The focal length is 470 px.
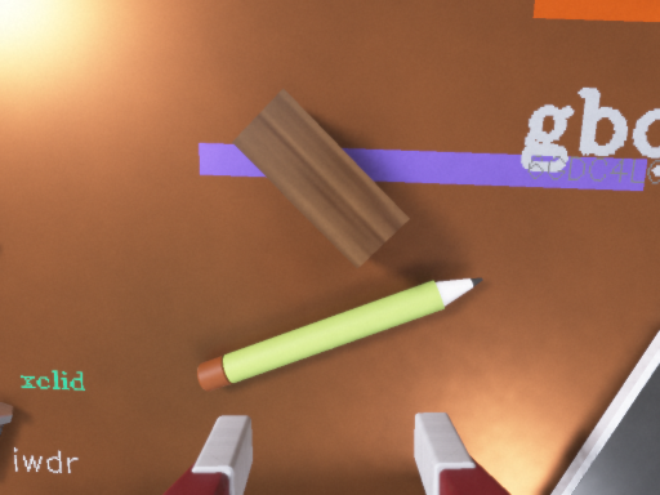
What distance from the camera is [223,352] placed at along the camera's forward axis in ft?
0.62

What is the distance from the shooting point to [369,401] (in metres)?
0.19

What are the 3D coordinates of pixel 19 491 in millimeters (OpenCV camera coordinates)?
(-133, 105, 202)

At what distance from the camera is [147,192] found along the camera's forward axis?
0.593 ft

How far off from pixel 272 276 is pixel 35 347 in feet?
0.33

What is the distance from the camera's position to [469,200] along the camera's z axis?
179 millimetres

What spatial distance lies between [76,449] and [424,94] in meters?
0.20

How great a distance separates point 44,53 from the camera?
0.569ft

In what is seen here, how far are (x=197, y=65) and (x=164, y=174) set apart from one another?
4.2cm

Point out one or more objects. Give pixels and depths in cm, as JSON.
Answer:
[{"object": "marker", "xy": [330, 333], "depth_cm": 17.7}, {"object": "block", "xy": [320, 179], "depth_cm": 14.7}]

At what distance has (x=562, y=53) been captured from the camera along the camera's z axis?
170 millimetres

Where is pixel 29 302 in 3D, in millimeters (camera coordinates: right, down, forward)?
(-120, 22, 189)

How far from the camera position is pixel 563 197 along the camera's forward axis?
0.18 metres

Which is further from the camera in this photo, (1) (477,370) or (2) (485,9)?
(1) (477,370)

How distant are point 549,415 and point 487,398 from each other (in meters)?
0.03

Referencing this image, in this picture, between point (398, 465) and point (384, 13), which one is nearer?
point (384, 13)

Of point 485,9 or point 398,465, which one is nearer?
point 485,9

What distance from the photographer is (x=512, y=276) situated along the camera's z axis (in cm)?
18.4
